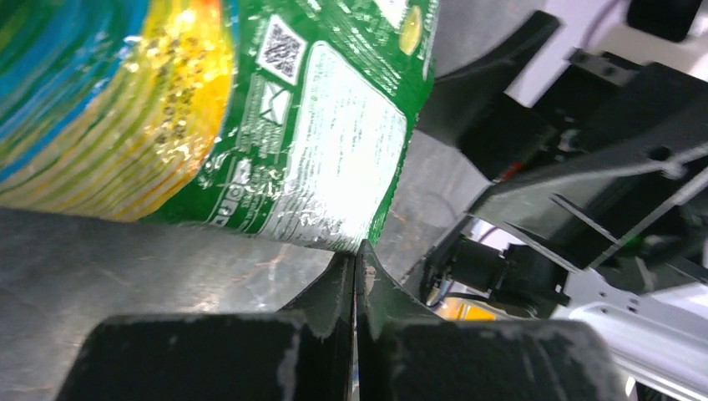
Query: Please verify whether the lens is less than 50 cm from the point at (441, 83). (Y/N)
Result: Y.
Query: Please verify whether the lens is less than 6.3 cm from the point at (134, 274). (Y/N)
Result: N.
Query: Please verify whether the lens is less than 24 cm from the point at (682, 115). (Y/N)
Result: Y.
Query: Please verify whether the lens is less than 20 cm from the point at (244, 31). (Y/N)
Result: Y.
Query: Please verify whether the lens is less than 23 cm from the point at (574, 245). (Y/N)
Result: Y.
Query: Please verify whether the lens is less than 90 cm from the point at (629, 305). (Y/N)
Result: Y.
